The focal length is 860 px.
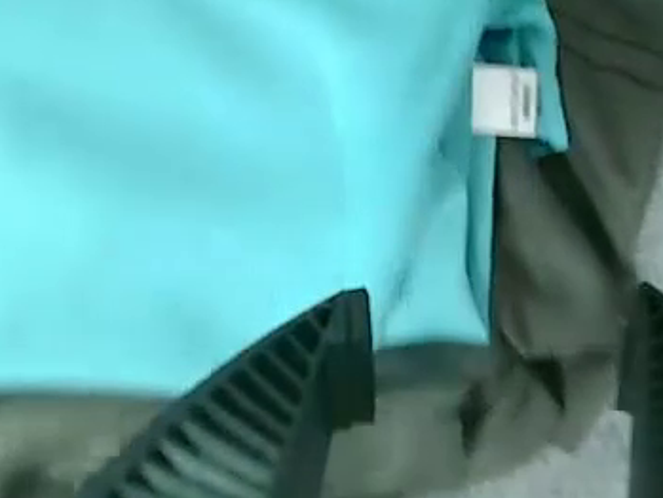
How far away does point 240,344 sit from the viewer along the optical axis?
0.156 metres

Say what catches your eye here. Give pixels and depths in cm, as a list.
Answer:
- dark olive shirt [595, 149]: 17.2 cm
- folded teal shirt [160, 54]: 15.2 cm

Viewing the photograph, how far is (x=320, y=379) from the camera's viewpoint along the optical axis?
0.114m

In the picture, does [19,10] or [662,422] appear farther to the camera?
[19,10]

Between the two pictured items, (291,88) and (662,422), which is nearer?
(662,422)

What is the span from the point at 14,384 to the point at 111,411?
0.054ft

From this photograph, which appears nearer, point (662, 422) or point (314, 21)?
point (662, 422)

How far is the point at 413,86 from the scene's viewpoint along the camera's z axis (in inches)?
5.82

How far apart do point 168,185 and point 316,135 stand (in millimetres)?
27

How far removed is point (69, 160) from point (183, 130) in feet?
0.063

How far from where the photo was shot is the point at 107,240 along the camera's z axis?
0.493 feet

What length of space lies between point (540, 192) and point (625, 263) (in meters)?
0.027

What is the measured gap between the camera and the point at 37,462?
0.161m

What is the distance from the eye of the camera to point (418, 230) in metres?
0.151

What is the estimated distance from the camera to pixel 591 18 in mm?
167

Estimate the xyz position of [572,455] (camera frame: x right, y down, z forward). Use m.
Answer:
(0.055, 0.047, 0.197)

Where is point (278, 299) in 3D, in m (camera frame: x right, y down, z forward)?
(-0.009, 0.009, 0.154)

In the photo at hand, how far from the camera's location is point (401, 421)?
166mm
